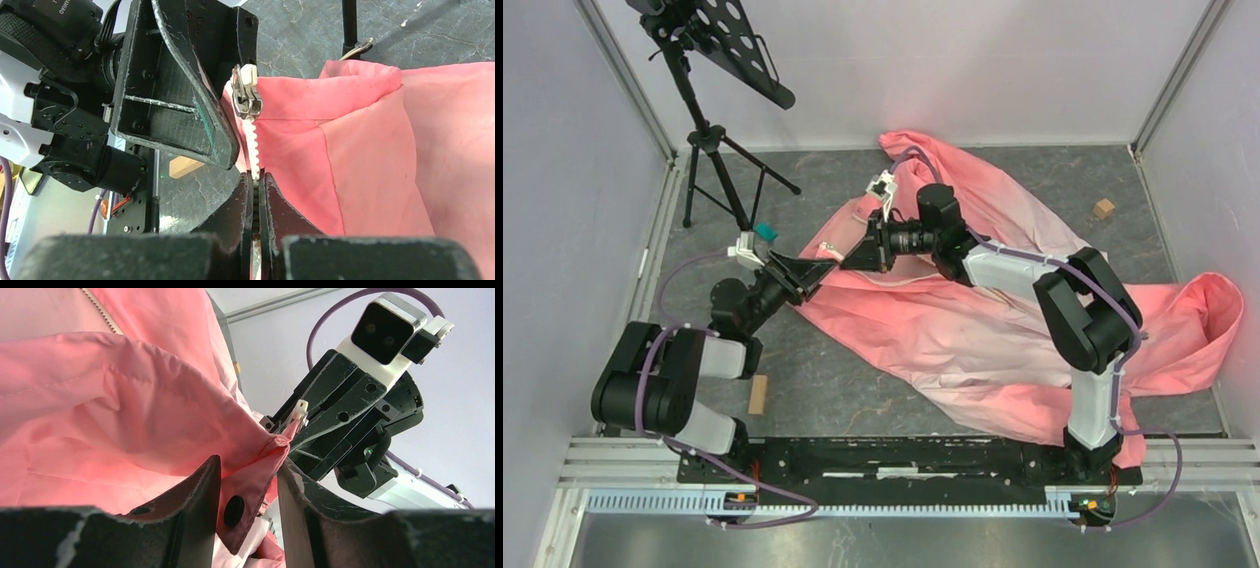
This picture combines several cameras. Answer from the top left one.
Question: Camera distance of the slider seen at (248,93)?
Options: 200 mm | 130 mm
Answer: 130 mm

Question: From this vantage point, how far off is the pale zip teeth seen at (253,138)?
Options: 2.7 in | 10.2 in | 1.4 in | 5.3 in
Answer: 5.3 in

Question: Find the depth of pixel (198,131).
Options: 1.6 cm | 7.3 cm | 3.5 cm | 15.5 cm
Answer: 15.5 cm

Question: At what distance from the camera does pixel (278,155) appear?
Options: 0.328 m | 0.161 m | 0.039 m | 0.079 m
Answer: 0.161 m

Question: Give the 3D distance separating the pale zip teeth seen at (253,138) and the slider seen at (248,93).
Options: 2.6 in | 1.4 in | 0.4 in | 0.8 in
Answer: 0.8 in

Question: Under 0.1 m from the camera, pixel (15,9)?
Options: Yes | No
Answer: No

